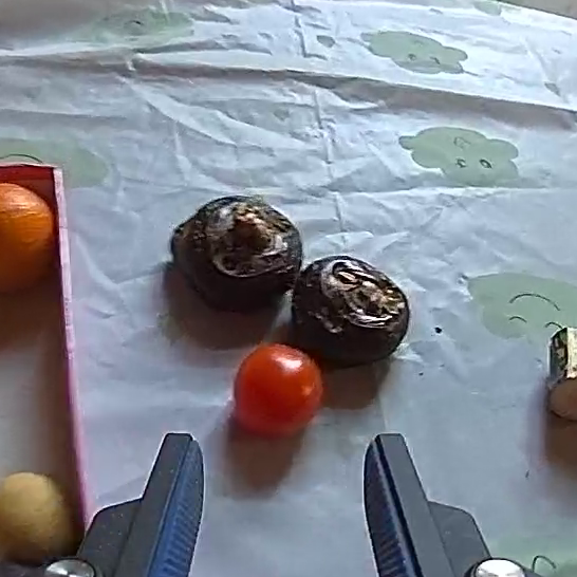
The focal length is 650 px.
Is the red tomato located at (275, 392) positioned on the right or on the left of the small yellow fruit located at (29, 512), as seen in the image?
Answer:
Right.
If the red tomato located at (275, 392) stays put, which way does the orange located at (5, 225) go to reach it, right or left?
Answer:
Right.
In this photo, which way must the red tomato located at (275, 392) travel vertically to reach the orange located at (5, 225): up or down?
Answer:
Up.
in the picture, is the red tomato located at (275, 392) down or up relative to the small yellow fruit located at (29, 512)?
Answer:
Up.
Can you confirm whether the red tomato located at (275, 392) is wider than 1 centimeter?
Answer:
Yes.
